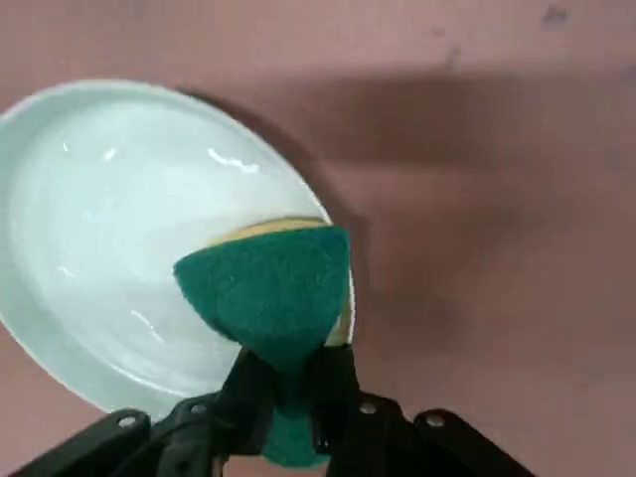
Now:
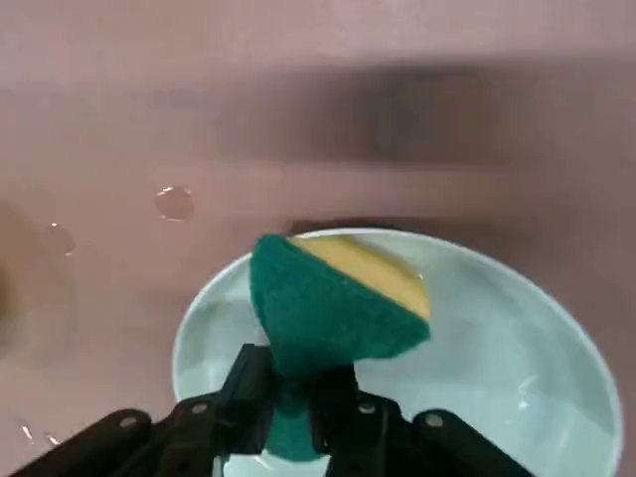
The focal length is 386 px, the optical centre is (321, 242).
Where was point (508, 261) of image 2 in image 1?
[251, 122]
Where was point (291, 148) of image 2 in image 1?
[50, 16]
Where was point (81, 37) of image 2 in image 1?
out of view
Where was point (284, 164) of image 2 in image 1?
[48, 33]
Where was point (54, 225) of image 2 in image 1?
out of view
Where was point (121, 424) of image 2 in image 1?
on the gripper
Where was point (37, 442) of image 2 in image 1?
out of view
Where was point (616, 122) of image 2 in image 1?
out of view
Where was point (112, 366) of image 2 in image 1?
out of view
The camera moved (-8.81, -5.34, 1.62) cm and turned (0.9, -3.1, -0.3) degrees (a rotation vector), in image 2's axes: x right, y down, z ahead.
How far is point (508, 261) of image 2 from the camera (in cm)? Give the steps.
Match in image 1: (251, 122)
Lens distortion: small
With the camera's turn undone = (251, 122) rotated by (-0.9, 3.1, 0.3) degrees = (273, 129)
Parallax in x = 273 - 508 = -235 px
Pixels from centre = 273 - 321 = -48 px
Depth = (focal length × move right - pixels from centre × move ahead) / parallax = (386 × (-8.81) - (-48) × 1.62) / (-235) = (-3400.66 - (-77.76)) / (-235) = -3322.9 / (-235) = 14.1 cm
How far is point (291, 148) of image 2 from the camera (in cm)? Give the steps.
Match in image 1: (50, 16)
Lens distortion: small
With the camera's turn undone = (50, 16) rotated by (-0.9, 3.1, 0.3) degrees = (83, 30)
Parallax in x = 83 - 291 = -208 px
Pixels from centre = 83 - 321 = -238 px
Depth = (focal length × move right - pixels from centre × move ahead) / parallax = (386 × (-8.81) - (-238) × 1.62) / (-208) = (-3400.66 - (-385.56)) / (-208) = -3015.1 / (-208) = 14.5 cm
